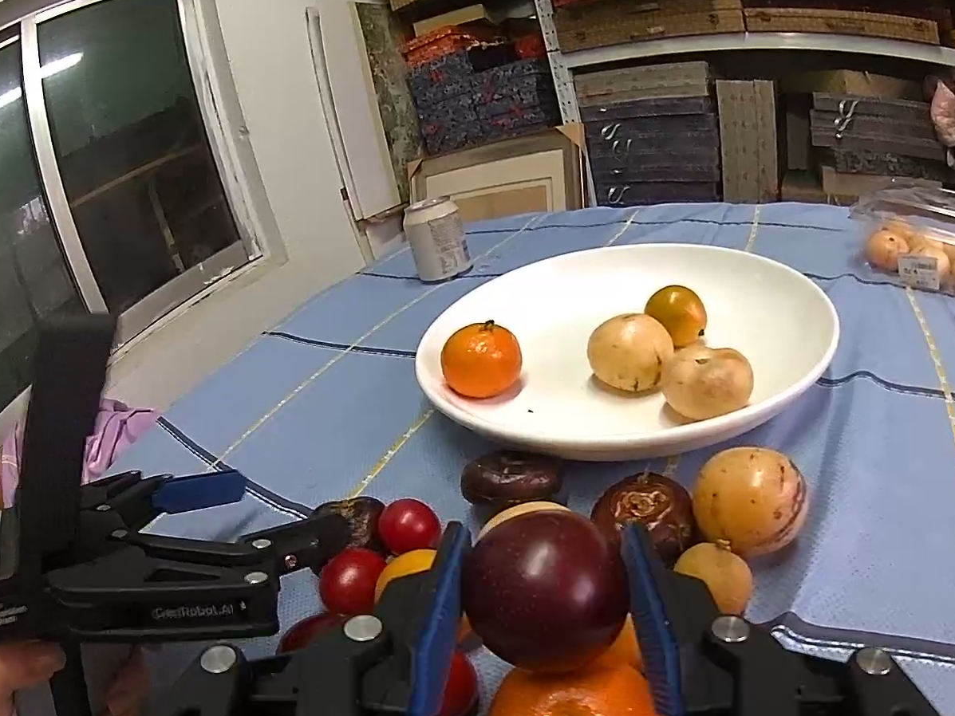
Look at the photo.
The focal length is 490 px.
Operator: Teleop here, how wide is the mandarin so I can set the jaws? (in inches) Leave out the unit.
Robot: 1.8
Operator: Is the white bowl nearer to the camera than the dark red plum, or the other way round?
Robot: dark red plum
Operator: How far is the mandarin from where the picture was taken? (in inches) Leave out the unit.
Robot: 10.7
